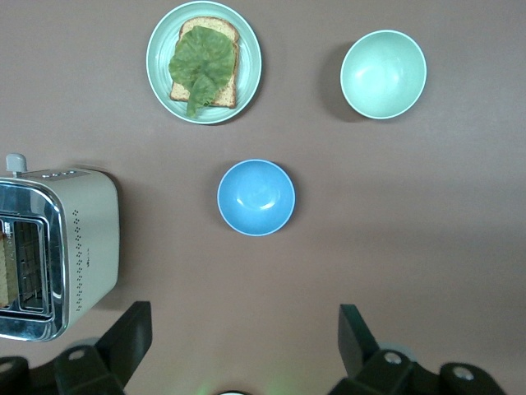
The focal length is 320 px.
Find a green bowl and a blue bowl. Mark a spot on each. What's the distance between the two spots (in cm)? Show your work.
Green bowl: pixel (384, 70), depth ≈ 54.0 cm
Blue bowl: pixel (256, 197), depth ≈ 59.6 cm
Gap across the image ≈ 30.7 cm
Depth gap = 59.6 - 54.0 = 5.6 cm
Straight-line distance = √(gap across the image² + depth gap²) = √(30.7² + 5.6²) = 31.2 cm
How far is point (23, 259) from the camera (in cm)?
48.0
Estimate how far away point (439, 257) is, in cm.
60.8
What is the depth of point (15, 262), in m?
0.476
